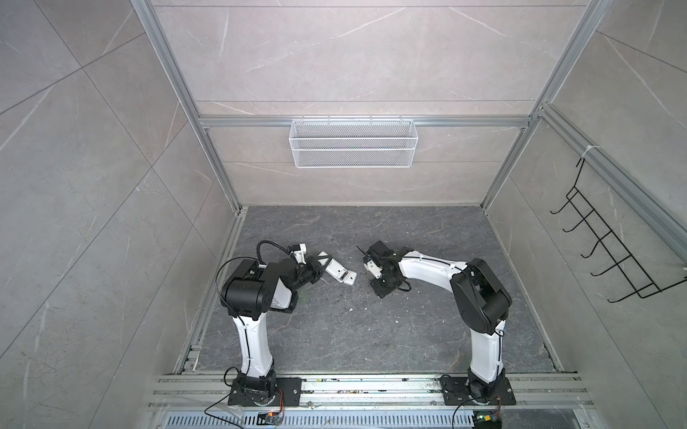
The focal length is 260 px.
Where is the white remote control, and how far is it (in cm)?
(335, 268), 94.1 cm
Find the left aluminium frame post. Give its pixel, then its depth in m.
(151, 20), 0.701 m
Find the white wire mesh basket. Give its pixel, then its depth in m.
(312, 147), 0.900 m
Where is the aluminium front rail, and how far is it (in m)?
(320, 391), 0.766 m
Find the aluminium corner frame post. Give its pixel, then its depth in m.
(564, 58), 0.785 m
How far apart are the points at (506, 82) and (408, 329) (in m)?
0.875
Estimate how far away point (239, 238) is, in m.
1.113
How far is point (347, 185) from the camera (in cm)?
117.9
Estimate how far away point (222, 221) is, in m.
1.175
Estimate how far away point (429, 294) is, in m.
0.958
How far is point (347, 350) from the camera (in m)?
0.827
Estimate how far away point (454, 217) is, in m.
1.194
